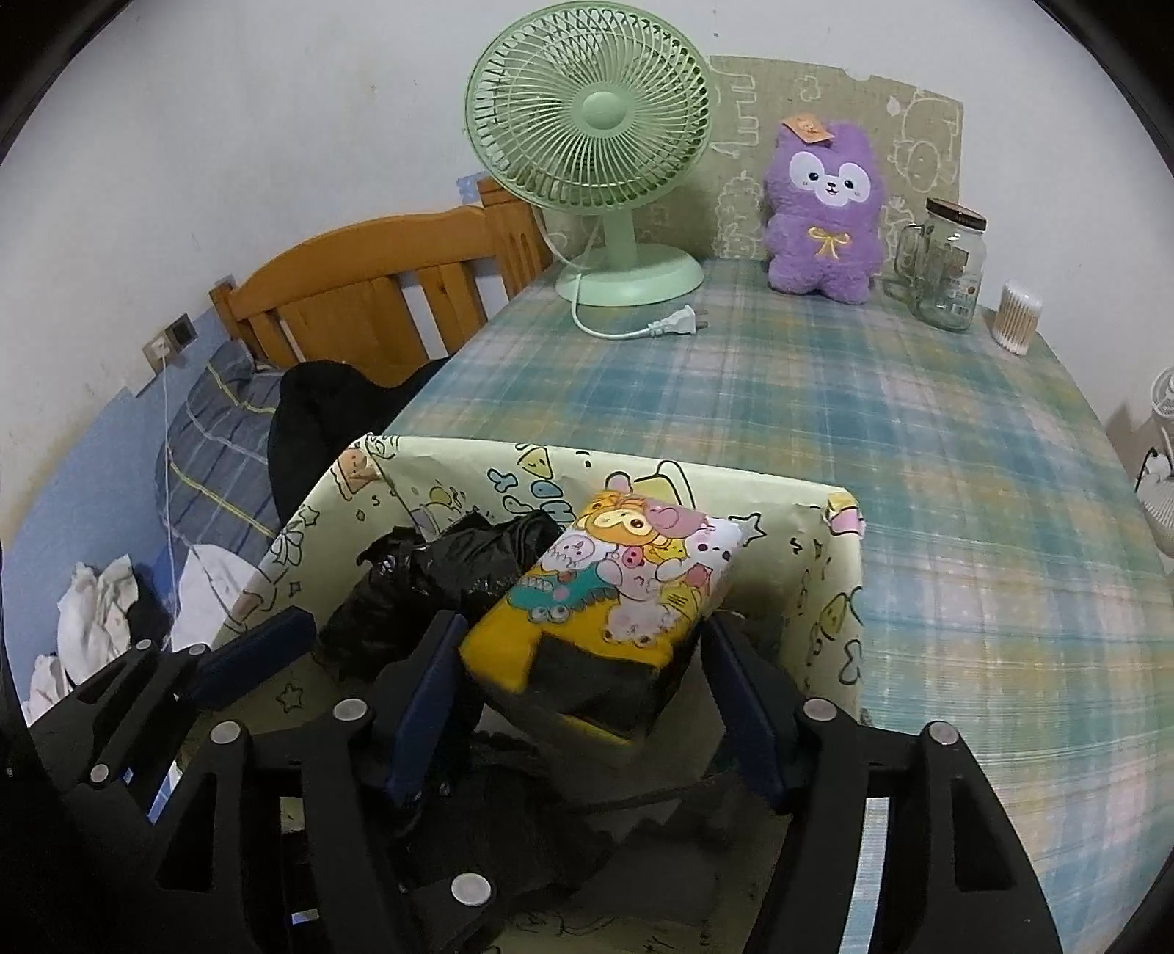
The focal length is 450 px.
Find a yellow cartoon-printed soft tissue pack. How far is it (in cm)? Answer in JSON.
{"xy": [588, 643], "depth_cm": 10.1}
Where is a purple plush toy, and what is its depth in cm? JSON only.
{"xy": [825, 190], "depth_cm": 33.0}
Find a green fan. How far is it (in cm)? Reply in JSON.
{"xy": [609, 140], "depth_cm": 27.8}
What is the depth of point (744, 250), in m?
0.493
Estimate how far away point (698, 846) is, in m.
0.129
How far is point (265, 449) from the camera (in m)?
0.693
